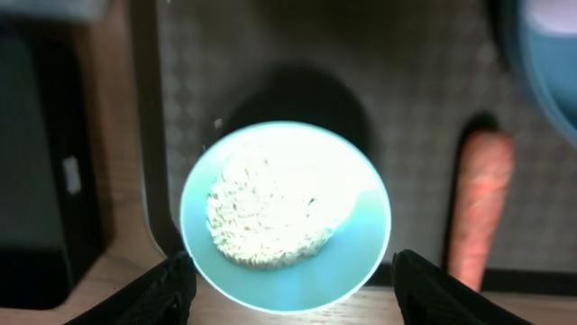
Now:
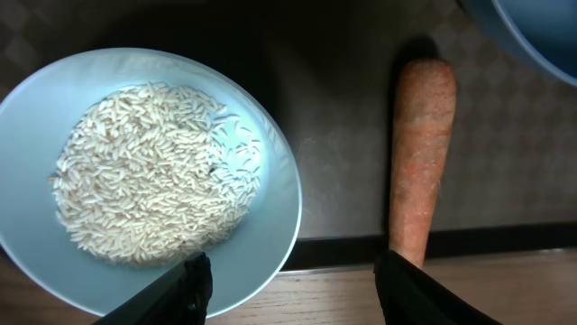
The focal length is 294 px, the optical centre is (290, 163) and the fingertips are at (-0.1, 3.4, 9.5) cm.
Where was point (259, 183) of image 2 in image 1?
[345, 214]
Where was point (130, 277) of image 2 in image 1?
[245, 274]
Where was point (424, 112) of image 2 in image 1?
[486, 171]
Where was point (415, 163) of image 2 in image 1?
[475, 211]
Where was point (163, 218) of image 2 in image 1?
[274, 234]
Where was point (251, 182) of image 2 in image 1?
[339, 212]
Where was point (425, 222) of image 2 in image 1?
[481, 259]
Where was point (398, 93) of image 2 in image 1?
[465, 154]
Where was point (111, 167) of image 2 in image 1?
[245, 193]
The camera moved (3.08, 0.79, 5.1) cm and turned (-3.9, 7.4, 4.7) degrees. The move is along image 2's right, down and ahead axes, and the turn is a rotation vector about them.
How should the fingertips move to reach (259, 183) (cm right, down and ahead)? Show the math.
Match in image 1: (345, 214)
Lens distortion: small
Without the rotation = (345, 214) rotated by (3.9, -7.4, -4.7) degrees = (309, 190)
Disparity in x = 309 - 259 = 50 px
Pixels from centre = 309 - 290 = 19 px
Depth = (focal length × move right - pixels from centre × move ahead) / disparity = (294 × 3.08 - 19 × 5.1) / 50 = (905.52 - 96.9) / 50 = 808.62 / 50 = 16.2 cm
Right of the camera = (x - centre x) × depth / focal length = (259 - 290) × 16.2 / 294 = -1.7 cm
Down from the camera = (y - centre y) × depth / focal length = (183 - 163) × 16.2 / 294 = 1.1 cm
Offset = (right, down, depth) - fingertips = (-1.7, 1.1, 16.2) - (-0.1, 3.4, 9.5) = (-1.6, -2.3, 6.7) cm
Between the fingers? no
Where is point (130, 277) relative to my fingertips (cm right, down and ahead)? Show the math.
Match in image 1: (245, 274)
Lens distortion: small
Without the rotation = (245, 274) rotated by (3.9, -7.4, -4.7) degrees = (215, 259)
Disparity in x = 215 - 130 = 85 px
Pixels from centre = 215 - 290 = -75 px
Depth = (focal length × move right - pixels from centre × move ahead) / disparity = (294 × 3.08 - (-75) × 5.1) / 85 = (905.52 - (-382.5)) / 85 = 1288.02 / 85 = 15.2 cm
Right of the camera ≈ -8.4 cm
Down from the camera ≈ 6.0 cm
Offset = (right, down, depth) - fingertips = (-8.4, 6.0, 15.2) - (-0.1, 3.4, 9.5) = (-8.3, 2.6, 5.7) cm
Between the fingers? no
